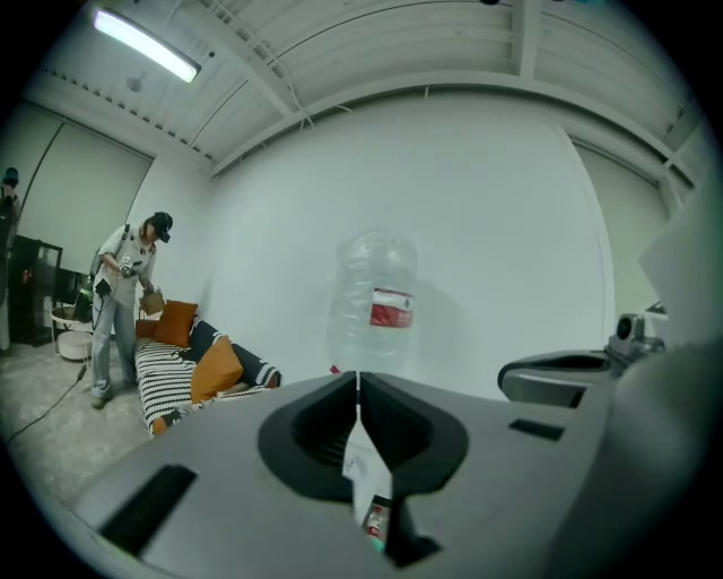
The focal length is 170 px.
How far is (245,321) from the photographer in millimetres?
1090

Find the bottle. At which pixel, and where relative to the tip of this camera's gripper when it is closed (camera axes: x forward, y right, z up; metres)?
(375,299), offset (0.335, 0.034, 0.027)

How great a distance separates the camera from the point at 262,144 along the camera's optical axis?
150.0 centimetres

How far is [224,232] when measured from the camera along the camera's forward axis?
1.46 metres

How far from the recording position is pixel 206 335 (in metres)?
1.20

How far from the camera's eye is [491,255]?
0.58 m

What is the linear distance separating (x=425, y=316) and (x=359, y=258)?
1.233 ft

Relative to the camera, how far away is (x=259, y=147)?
1.57m

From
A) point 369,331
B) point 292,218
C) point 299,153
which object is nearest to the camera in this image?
point 369,331

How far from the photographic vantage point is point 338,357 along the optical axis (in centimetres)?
47.3

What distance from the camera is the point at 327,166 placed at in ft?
3.37

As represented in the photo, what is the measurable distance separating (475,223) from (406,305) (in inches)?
20.23

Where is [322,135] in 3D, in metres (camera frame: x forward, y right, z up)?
(1.139, -0.316, 1.309)

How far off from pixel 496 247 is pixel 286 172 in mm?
1571

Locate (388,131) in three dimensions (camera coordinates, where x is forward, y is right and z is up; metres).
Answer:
(0.884, 0.187, 1.044)

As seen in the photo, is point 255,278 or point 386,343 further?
point 255,278

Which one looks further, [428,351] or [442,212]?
[442,212]

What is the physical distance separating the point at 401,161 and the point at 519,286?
2.812 ft
